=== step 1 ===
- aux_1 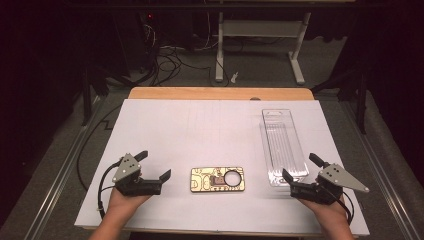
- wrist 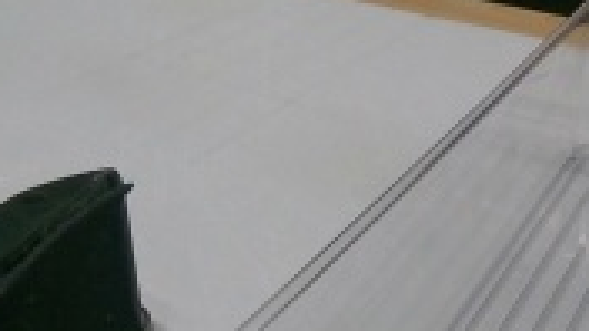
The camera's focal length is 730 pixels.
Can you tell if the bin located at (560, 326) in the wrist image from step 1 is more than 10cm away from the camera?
Yes
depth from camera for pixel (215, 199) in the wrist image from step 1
About 31.9cm
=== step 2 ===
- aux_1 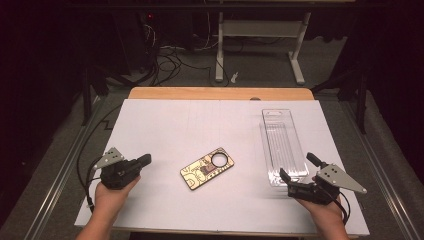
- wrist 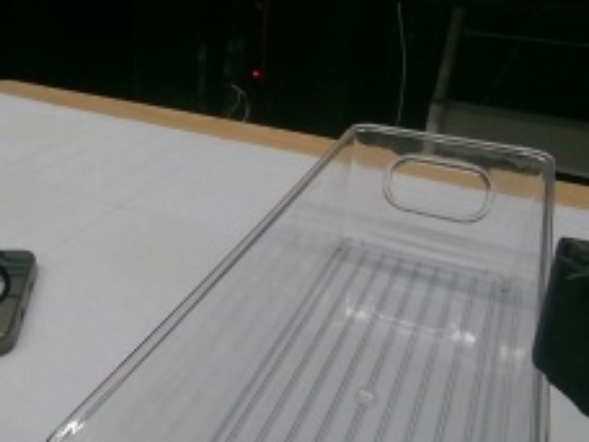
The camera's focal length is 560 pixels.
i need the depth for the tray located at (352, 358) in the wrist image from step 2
About 25.9cm
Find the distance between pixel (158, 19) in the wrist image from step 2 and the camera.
About 150.2cm
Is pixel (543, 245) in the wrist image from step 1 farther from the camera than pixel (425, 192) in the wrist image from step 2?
No
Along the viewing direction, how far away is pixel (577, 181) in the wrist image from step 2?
About 167.7cm
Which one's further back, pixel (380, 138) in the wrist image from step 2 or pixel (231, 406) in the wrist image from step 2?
Pixel (380, 138) in the wrist image from step 2
